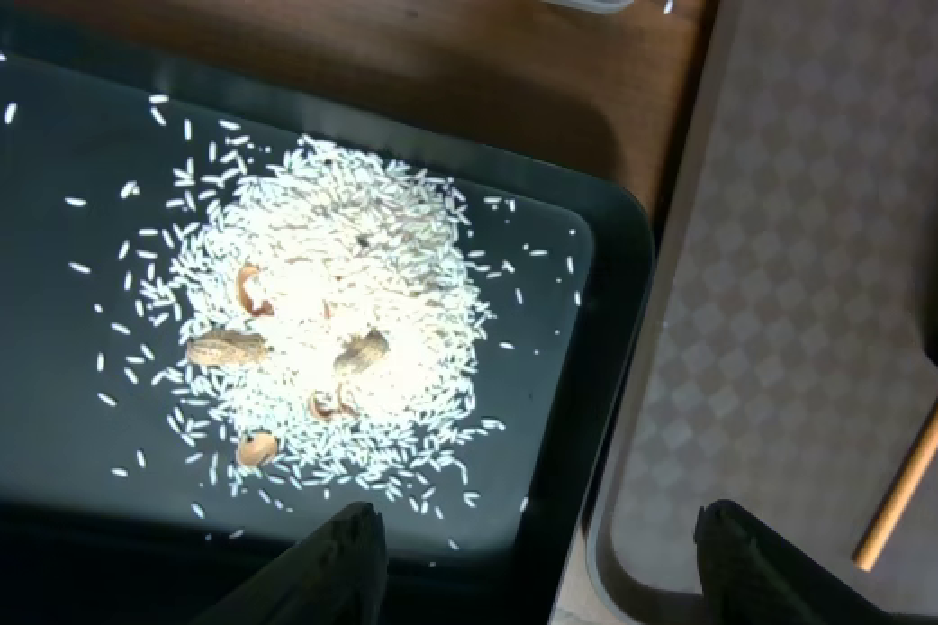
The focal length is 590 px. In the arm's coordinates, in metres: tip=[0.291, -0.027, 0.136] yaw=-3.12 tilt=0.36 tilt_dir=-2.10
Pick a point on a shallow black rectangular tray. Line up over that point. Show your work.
Shallow black rectangular tray: at (74, 568)
Spot straight below the gripper: (467, 357)
Gap right in the image ~ -0.144 m
Gap up in the image ~ -0.073 m
Image right, in the arm's axes = (cos(yaw), sin(yaw)) = (cos(-3.12), sin(-3.12)) = (-1.000, -0.022)
Image up, in the arm's axes = (-sin(yaw), cos(yaw)) = (0.022, -1.000)
Move = gap right * image right + gap up * image up = -0.144 * (-1.000, -0.022) + (-0.073) * (0.022, -1.000) = (0.142, 0.076) m
Target = tip + move = (0.291, -0.027) + (0.142, 0.076) = (0.433, 0.049) m
Length of the move = sqrt(0.142**2 + 0.076**2) = 0.161 m
Lined up already (within 0.02 m)? 0.161 >= 0.02, so no
